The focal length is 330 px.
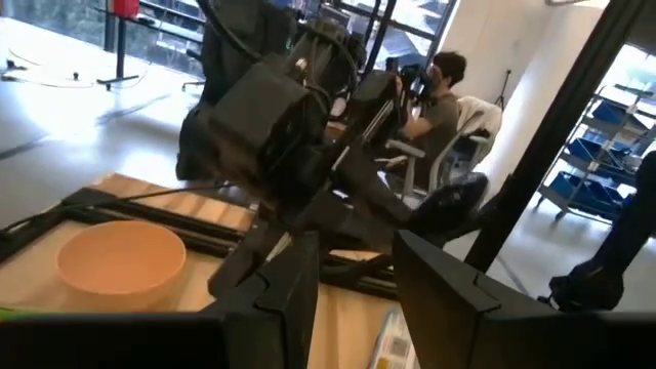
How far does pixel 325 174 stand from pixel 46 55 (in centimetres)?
499.2

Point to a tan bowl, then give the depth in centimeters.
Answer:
(121,260), 47.8 centimeters

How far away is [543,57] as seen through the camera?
3813mm

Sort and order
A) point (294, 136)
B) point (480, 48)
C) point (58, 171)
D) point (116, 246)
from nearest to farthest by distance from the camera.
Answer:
point (294, 136)
point (116, 246)
point (58, 171)
point (480, 48)

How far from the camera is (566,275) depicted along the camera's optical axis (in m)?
0.667

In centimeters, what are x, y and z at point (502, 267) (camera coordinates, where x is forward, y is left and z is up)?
(272.0, -142.2, -65.3)

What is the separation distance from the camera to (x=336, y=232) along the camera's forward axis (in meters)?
0.198

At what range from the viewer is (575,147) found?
13.013ft

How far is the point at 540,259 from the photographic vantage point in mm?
3015

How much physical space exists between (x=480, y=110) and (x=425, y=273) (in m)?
3.610

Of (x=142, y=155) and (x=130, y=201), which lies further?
(x=142, y=155)

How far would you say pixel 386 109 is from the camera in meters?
0.246

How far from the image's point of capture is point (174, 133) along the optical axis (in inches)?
124.99

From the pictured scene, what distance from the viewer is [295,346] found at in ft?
0.223

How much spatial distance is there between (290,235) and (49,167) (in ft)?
8.576

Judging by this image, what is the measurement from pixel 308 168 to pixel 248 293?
0.145 meters

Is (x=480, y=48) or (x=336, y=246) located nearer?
(x=336, y=246)

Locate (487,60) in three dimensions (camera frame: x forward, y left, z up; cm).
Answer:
(404.3, -192.8, 155.4)
